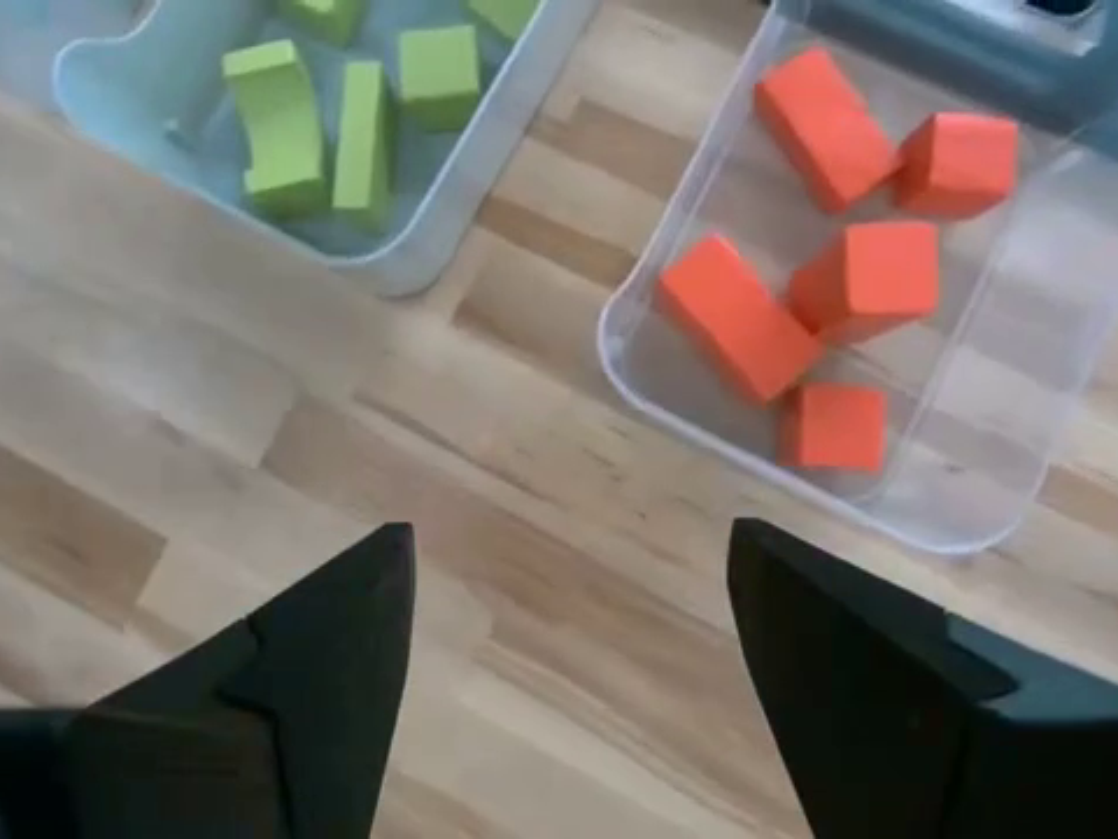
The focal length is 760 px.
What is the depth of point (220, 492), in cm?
31.9
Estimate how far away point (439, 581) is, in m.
0.311
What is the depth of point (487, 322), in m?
0.321
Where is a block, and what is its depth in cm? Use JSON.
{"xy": [825, 129], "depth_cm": 29.6}
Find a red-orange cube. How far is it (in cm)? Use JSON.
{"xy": [958, 152], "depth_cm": 27.7}
